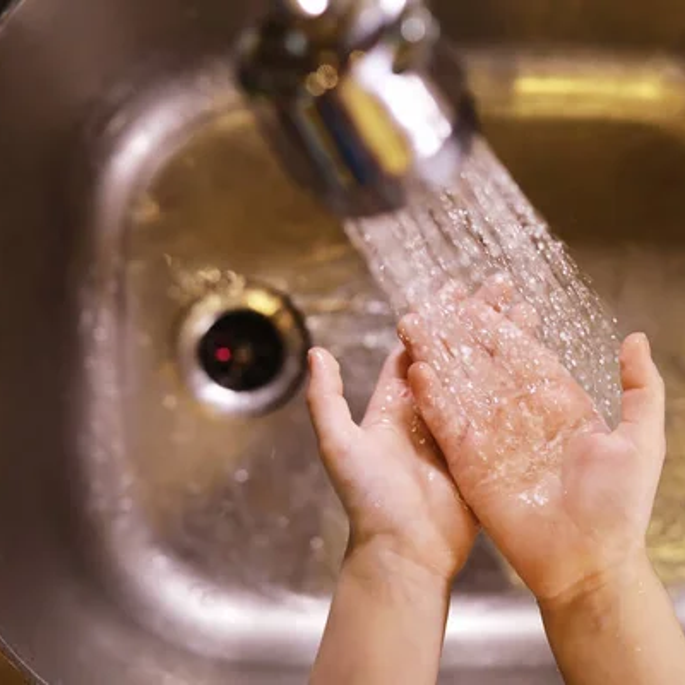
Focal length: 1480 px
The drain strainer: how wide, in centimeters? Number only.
8.3

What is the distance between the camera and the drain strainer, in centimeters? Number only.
93.5

